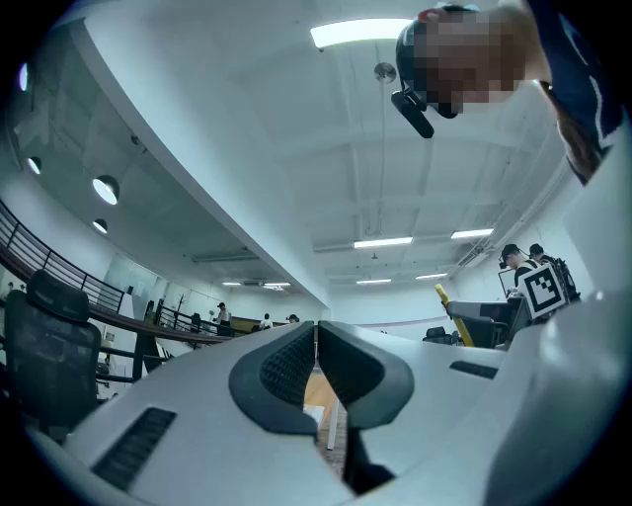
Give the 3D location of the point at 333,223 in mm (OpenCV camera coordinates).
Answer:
(464, -740, 3955)

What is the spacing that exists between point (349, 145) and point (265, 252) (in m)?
2.324

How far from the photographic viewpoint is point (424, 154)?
219.6 cm

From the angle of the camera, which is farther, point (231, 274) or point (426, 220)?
point (231, 274)

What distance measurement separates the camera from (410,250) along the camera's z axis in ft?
15.104

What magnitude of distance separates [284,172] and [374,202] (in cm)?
211.3

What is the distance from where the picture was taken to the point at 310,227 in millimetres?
4116

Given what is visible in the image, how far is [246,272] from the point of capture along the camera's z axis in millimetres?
6886

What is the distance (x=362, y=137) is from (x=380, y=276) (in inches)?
202.11

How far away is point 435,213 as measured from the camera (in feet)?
10.935

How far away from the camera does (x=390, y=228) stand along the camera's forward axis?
399.0cm

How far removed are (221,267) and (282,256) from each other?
220.99 inches

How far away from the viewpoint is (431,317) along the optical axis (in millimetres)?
5148

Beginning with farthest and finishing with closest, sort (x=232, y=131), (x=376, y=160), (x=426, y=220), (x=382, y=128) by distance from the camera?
(x=426, y=220), (x=376, y=160), (x=382, y=128), (x=232, y=131)

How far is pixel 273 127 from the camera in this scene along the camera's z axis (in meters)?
2.014

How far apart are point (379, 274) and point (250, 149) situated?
19.475 ft

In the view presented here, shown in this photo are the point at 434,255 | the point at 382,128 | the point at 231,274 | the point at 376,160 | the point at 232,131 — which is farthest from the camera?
the point at 231,274

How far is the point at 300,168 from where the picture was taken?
2706 mm

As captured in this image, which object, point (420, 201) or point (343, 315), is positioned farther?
point (343, 315)

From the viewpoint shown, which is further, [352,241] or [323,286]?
[323,286]

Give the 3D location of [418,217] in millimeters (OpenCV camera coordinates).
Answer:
(2722, -890, 3477)

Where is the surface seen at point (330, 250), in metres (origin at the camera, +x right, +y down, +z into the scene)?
(0.448, -0.023, 4.659)

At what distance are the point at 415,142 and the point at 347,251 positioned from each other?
349.6 centimetres
